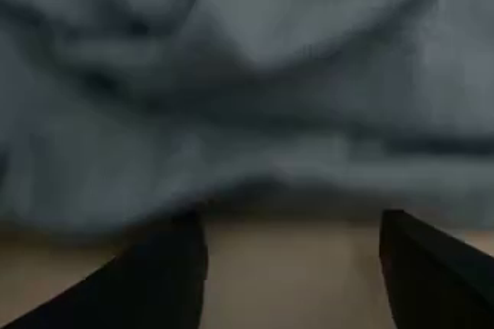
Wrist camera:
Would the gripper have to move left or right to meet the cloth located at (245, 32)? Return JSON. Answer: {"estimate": "left"}
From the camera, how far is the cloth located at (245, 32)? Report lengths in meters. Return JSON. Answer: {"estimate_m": 0.099}
